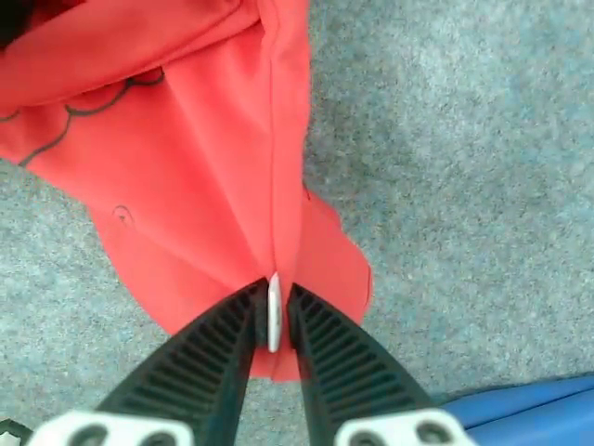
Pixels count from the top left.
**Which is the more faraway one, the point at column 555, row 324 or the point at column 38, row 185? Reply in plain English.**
It would be the point at column 555, row 324.

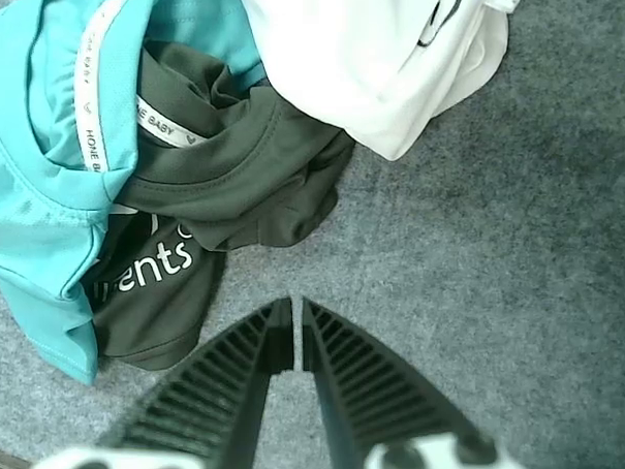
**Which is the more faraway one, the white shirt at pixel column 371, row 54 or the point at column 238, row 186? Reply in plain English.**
It would be the point at column 238, row 186.

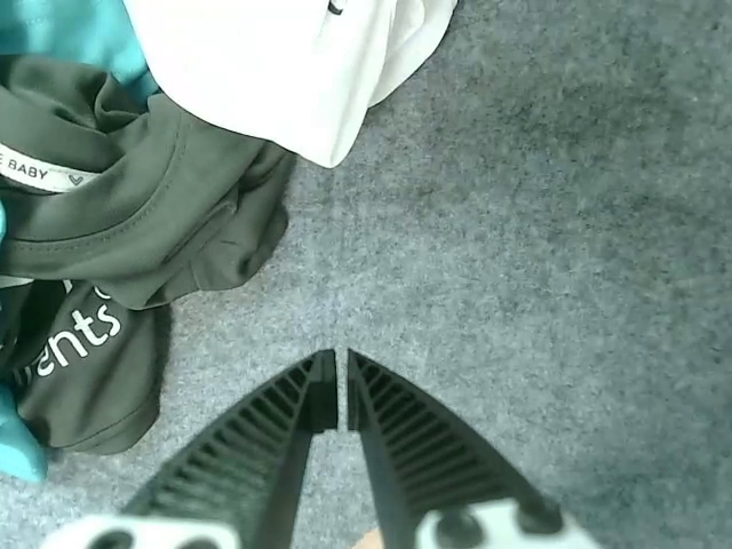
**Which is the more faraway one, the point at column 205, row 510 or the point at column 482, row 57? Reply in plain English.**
It would be the point at column 482, row 57.

